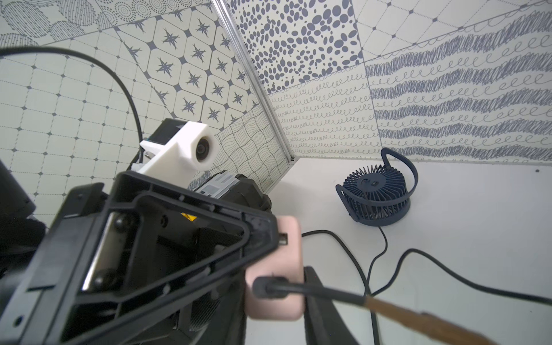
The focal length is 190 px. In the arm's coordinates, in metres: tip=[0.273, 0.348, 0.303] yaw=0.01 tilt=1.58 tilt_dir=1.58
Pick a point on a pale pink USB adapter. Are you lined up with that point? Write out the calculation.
Pale pink USB adapter: pixel (282, 262)
Where the gripper would land, going straight down: (274, 279)
Error right in the image ~ 0.007 m
Error up in the image ~ 0.002 m
Image right, in the arm's axes = (cos(yaw), sin(yaw)) = (cos(0.01), sin(0.01)) = (1.000, 0.010)
Image up, in the arm's axes = (-sin(yaw), cos(yaw)) = (-0.010, 1.000)
Move = error right * image right + error up * image up = 0.007 * (1.000, 0.010) + 0.002 * (-0.010, 1.000) = (0.007, 0.002) m
Target = tip + move = (0.273, 0.348) + (0.007, 0.002) = (0.280, 0.350) m
Length of the move = sqrt(0.007**2 + 0.002**2) = 0.007 m
Lined up (within 0.02 m)? 0.007 < 0.02, so yes
